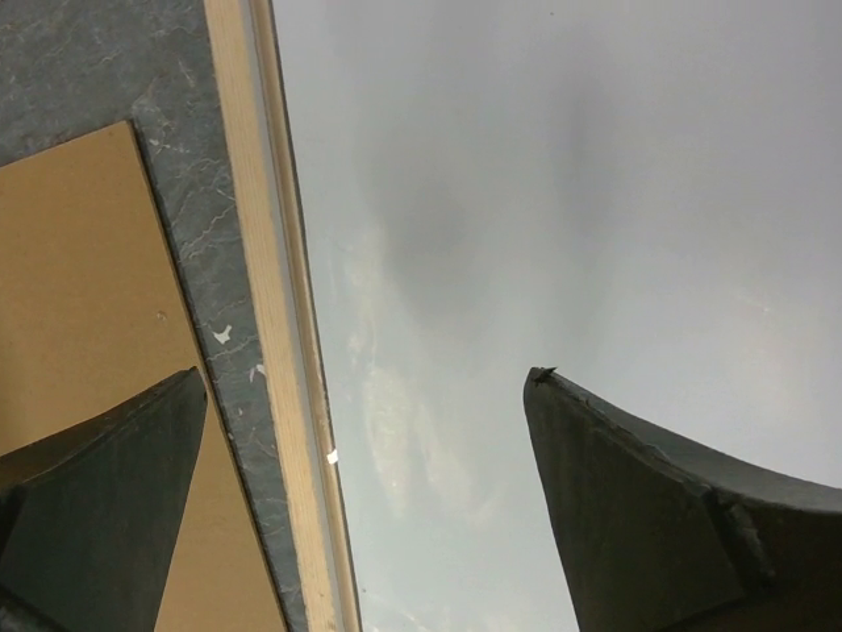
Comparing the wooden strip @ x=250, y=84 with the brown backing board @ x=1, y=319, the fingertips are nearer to the wooden strip.
